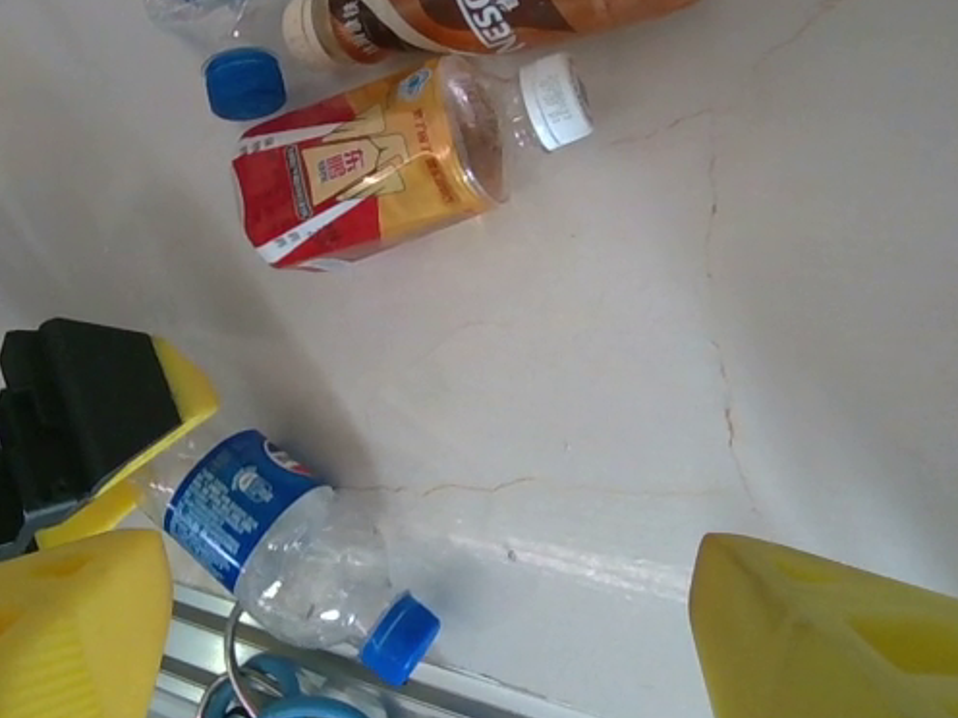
In the camera image, does the white cap near <555, 97> fail to be on the gripper's right?
Answer: no
Would denying that the white cap near <555, 97> is to the left of the blue cap near <406, 635> be a mistake?
Answer: no
